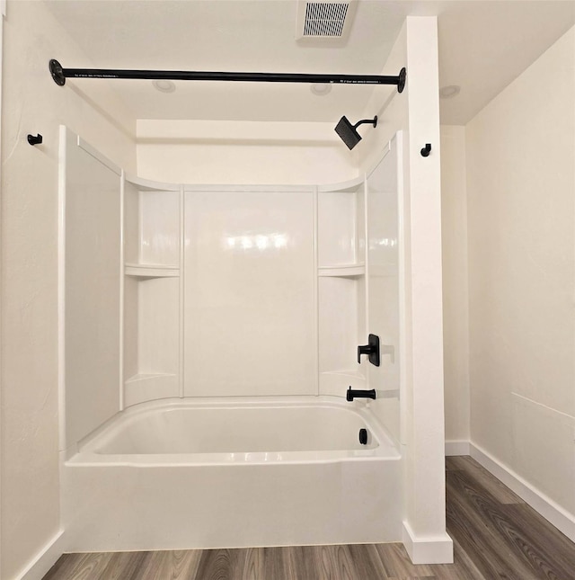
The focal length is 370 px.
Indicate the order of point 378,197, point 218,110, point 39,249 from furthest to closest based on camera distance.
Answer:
point 218,110 → point 378,197 → point 39,249

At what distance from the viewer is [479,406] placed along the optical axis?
2.58 meters

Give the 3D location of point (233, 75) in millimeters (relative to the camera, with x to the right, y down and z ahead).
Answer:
(-252, -993, 1741)

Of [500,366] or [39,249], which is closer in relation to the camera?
[39,249]

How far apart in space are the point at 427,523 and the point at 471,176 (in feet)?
7.18

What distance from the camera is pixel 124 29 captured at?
173 centimetres

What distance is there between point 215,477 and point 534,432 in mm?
1690

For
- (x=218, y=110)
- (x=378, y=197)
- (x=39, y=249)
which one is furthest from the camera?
(x=218, y=110)

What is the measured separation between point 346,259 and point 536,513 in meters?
1.79

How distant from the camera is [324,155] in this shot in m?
2.73

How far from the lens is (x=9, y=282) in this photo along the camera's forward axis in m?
1.37

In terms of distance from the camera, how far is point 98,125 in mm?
2059

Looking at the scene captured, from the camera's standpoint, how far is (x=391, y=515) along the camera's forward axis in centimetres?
172

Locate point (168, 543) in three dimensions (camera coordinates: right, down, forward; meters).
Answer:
(-0.53, 1.13, 1.68)

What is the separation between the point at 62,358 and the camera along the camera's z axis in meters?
1.66

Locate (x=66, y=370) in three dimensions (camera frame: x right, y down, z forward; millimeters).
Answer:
(-992, 362, 1679)

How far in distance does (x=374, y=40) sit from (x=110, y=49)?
1308 mm

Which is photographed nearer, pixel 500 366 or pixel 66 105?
pixel 66 105

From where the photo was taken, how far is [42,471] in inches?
60.7

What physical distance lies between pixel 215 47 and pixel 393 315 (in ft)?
5.20

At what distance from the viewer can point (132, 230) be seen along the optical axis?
2.51 m

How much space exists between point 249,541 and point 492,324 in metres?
1.89
